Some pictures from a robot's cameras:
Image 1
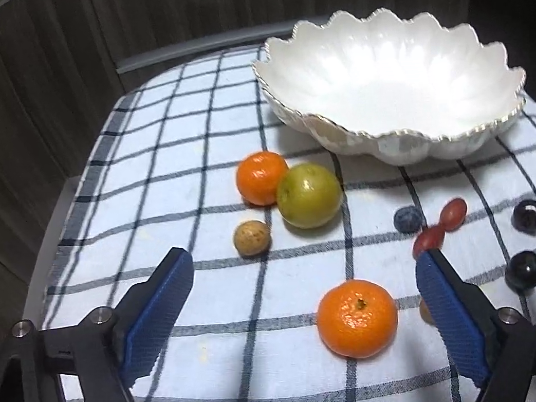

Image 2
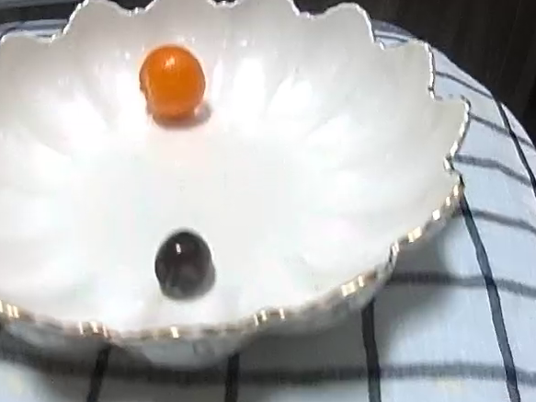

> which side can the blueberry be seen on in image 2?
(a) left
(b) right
(a)
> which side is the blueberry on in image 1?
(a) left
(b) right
(b)
